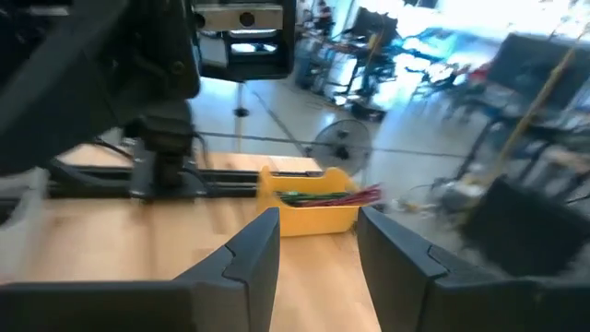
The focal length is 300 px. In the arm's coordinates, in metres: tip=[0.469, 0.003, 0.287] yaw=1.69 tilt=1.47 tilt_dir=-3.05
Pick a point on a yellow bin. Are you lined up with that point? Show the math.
Yellow bin: pixel (323, 219)
Spot straight below the gripper: below the image
Offset right in the image ≈ 0.115 m
Offset up in the image ≈ 0.357 m
Image right, in the arm's axes = (cos(yaw), sin(yaw)) = (cos(1.69), sin(1.69)) = (-0.119, 0.993)
Image up, in the arm's axes = (-sin(yaw), cos(yaw)) = (-0.993, -0.119)
Move = offset right × image right + offset up × image up = 0.115 × (-0.119, 0.993) + 0.357 × (-0.993, -0.119) = (-0.368, 0.072) m
Goal = tip + move = (0.469, 0.003) + (-0.368, 0.072) = (0.101, 0.075) m
Distance to move = √((-0.368)² + 0.072²) = 0.375 m
Lined up (within 0.02 m)? 0.375 ≥ 0.02, so no
